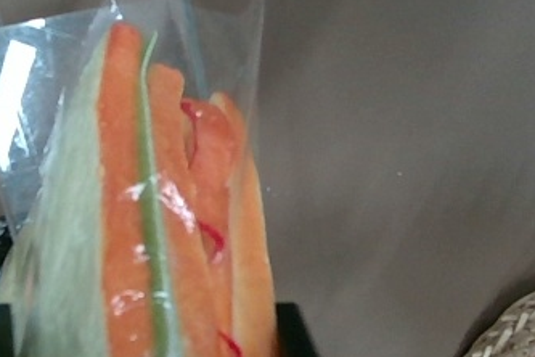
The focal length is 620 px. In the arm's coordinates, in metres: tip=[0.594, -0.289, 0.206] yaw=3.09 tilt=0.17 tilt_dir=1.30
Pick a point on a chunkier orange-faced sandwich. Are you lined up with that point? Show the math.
Chunkier orange-faced sandwich: pixel (138, 282)
Where the gripper would land: (144, 322)
Gap right in the picture ≈ 0.001 m
Gap up in the picture ≈ 0.022 m
Picture right, in the arm's axes = (cos(yaw), sin(yaw)) = (cos(3.09), sin(3.09)) = (-0.999, 0.052)
Picture up, in the arm's axes = (-sin(yaw), cos(yaw)) = (-0.052, -0.999)
Move = gap right · picture right + gap up · picture up = 0.001 · (-0.999, 0.052) + 0.022 · (-0.052, -0.999) = (-0.002, -0.022) m
New position = tip + move = (0.594, -0.289) + (-0.002, -0.022) = (0.592, -0.311) m
Distance to move = √((-0.002)² + (-0.022)²) = 0.022 m
Lined up (within 0.02 m)? 0.022 ≥ 0.02, so no
